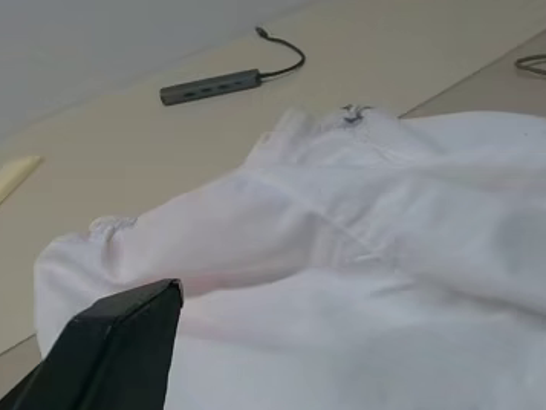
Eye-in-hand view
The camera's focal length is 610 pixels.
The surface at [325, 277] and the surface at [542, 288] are 12 centimeters apart.
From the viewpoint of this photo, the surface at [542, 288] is 29 centimeters away.
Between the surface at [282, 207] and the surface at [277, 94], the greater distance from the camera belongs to the surface at [277, 94].
